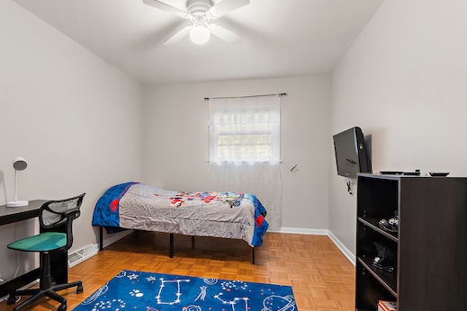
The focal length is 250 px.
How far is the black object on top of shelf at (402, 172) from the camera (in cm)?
174.0
